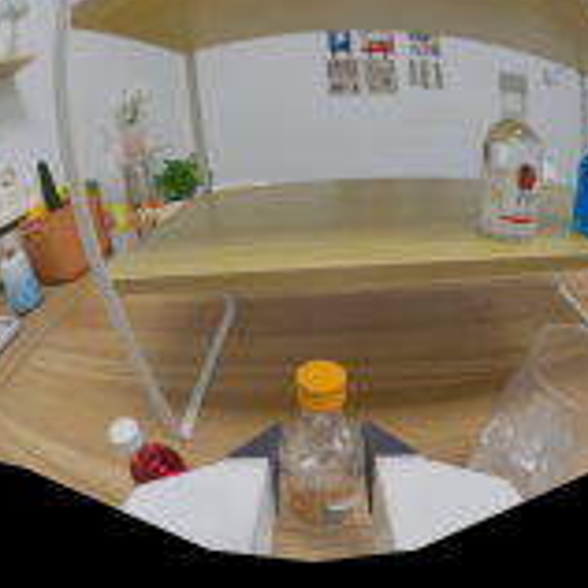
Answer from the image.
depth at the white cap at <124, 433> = 0.15 m
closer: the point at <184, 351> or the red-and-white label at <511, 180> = The red-and-white label at <511, 180>
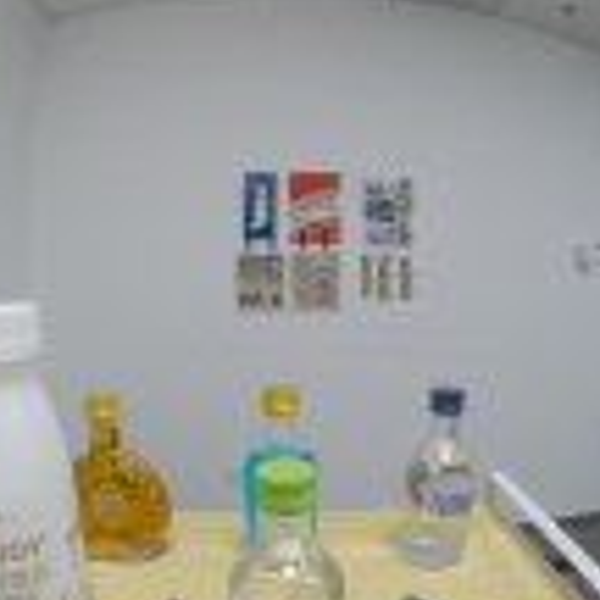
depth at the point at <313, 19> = 1.90 m
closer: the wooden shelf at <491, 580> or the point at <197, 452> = The wooden shelf at <491, 580>
